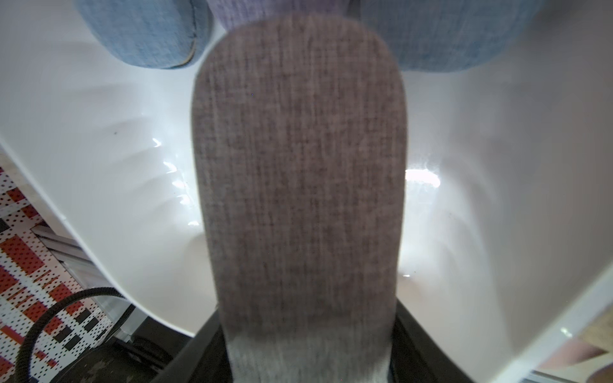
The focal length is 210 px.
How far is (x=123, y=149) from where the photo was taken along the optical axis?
0.150 m

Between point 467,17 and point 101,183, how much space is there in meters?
0.208

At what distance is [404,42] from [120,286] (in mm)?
227

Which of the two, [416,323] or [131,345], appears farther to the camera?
[131,345]

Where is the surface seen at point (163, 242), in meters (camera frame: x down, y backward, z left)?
(0.043, -0.187, 0.126)

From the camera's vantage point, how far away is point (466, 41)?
7.3 centimetres

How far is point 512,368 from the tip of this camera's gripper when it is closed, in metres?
0.081

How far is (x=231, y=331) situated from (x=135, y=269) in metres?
0.148

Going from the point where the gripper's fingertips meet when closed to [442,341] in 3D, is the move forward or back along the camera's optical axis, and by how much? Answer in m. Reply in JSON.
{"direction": "forward", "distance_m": 0.032}

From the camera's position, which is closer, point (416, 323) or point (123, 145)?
point (416, 323)

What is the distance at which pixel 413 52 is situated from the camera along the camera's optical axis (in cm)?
8.0

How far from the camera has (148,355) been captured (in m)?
0.231

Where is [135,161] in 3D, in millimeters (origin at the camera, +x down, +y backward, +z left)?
(-19, -157, 127)

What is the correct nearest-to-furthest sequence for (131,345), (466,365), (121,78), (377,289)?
(377,289) < (466,365) < (121,78) < (131,345)

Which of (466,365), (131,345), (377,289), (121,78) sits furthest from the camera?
(131,345)

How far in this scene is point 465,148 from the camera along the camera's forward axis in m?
0.098

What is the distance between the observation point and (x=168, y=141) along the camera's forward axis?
0.165m

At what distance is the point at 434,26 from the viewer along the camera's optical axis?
7.3 cm

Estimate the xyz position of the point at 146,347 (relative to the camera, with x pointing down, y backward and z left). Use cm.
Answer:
(16.1, -23.3, 17.6)

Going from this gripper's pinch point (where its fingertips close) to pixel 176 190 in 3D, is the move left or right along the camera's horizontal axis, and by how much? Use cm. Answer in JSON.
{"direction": "left", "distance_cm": 11.5}

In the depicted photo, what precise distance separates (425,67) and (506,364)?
0.114 metres

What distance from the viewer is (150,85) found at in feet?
0.476

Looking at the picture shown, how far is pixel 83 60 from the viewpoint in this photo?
127 mm

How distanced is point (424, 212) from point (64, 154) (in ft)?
0.696

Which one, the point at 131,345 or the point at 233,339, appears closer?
the point at 233,339

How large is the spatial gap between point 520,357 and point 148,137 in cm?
23.3

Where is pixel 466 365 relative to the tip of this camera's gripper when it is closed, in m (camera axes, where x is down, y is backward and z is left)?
(0.032, -0.012, -0.078)
